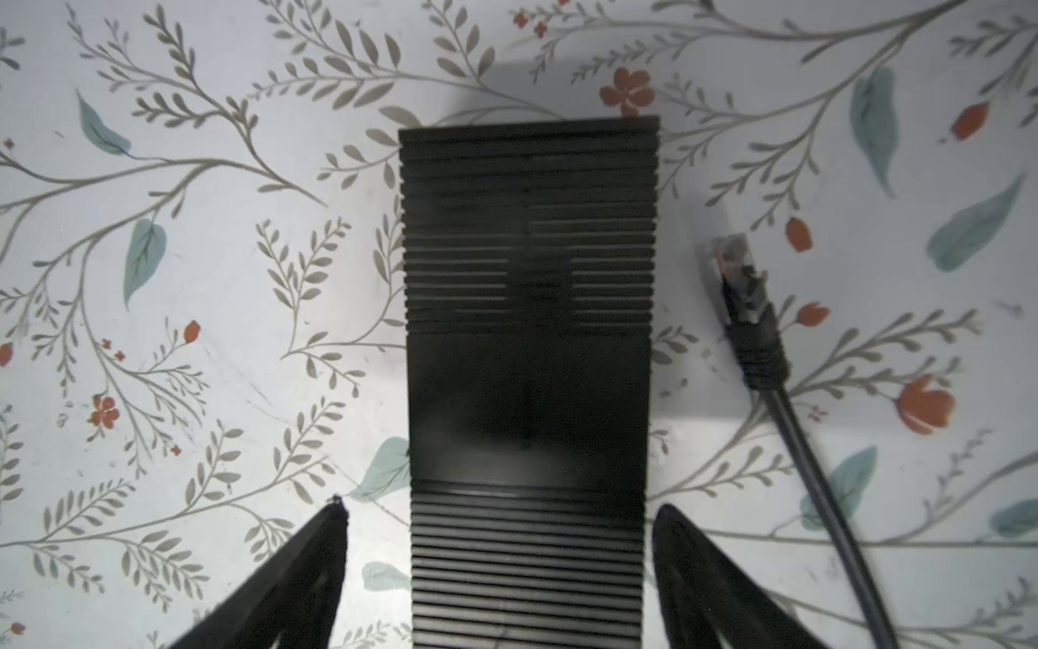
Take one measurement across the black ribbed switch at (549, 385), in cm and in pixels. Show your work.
Actual size ≈ 6.6 cm
Opposite edges: (408, 389), (649, 383)
Size in the image = √((649 − 408)² + (389 − 383)²) = 241 px
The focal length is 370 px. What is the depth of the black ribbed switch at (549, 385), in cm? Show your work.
Depth = focal length × actual size / size in the image = 370 × 6.6 / 241 = 10.1 cm
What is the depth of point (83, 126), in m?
0.134
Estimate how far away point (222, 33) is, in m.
0.125
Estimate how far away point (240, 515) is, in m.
0.141
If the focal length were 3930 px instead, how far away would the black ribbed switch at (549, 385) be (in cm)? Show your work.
Depth = focal length × actual size / size in the image = 3930 × 6.6 / 241 = 107.6 cm
